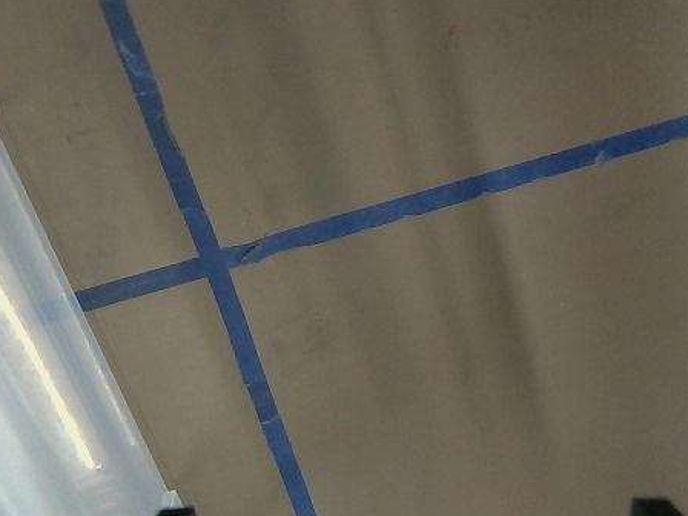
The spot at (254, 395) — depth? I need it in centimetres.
33.5 centimeters.
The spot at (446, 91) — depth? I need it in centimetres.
29.2 centimeters.
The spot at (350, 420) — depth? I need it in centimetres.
34.4 centimeters.
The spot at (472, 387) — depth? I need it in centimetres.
34.3 centimeters.
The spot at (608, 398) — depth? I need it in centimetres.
35.0 centimeters.
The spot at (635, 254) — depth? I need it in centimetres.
32.4 centimeters.
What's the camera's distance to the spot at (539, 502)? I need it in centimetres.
37.0 centimeters.
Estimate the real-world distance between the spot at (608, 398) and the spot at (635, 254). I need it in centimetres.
7.7 centimeters.
